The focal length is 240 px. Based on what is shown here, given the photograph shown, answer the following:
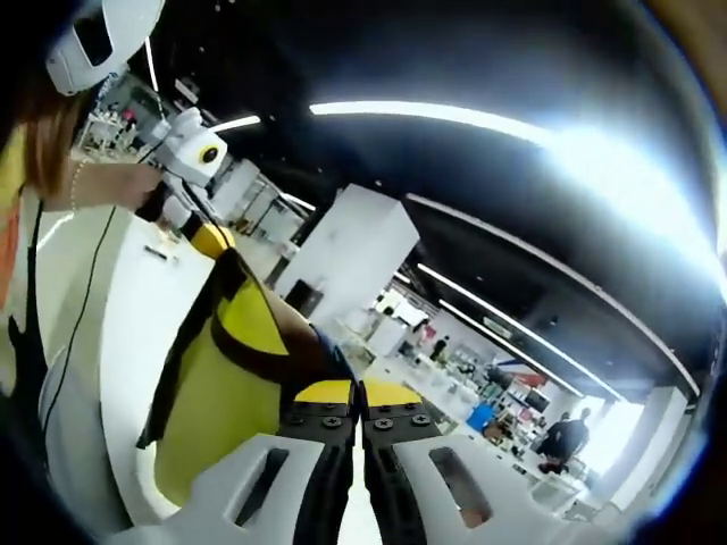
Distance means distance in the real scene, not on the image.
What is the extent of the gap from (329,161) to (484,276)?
132.62 inches

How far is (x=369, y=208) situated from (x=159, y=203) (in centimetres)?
333.0

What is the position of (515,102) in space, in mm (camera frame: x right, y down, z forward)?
(1154, -1257, 1151)

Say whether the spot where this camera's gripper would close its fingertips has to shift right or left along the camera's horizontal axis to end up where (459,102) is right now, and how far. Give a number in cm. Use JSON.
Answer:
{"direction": "right", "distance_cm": 83.1}

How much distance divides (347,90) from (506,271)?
10.988ft

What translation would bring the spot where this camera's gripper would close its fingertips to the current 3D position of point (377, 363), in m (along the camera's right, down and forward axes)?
(0.199, 0.951, 2.402)

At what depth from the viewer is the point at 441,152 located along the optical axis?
2215 mm

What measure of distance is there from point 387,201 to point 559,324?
3.735m

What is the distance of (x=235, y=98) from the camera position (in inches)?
127.12

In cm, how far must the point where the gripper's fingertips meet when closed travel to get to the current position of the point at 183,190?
26.8

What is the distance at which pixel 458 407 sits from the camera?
6.841 ft

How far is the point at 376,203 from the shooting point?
337.6cm

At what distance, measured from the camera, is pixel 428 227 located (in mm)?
3731

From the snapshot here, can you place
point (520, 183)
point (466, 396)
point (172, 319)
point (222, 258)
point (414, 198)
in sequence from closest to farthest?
point (222, 258)
point (172, 319)
point (520, 183)
point (466, 396)
point (414, 198)

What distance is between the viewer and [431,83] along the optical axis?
1.492 meters

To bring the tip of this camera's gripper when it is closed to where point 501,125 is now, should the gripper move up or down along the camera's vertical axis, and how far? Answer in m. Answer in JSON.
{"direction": "up", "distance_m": 0.993}

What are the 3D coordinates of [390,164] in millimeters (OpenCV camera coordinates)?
(416, -1441, 2937)

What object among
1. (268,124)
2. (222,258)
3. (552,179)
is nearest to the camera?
(222,258)

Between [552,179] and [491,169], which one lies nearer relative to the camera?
[552,179]

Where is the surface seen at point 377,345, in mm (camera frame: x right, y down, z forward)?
(219, 837, 2682)

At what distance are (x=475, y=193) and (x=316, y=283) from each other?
7.711 ft

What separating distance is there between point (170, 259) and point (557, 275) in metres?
3.857

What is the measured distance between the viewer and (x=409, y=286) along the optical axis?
5.833m

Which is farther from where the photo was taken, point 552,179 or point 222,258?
point 552,179

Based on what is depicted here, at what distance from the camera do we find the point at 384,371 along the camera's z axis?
2.457 m

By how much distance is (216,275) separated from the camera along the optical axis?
0.649ft

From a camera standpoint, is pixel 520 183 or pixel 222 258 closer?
pixel 222 258
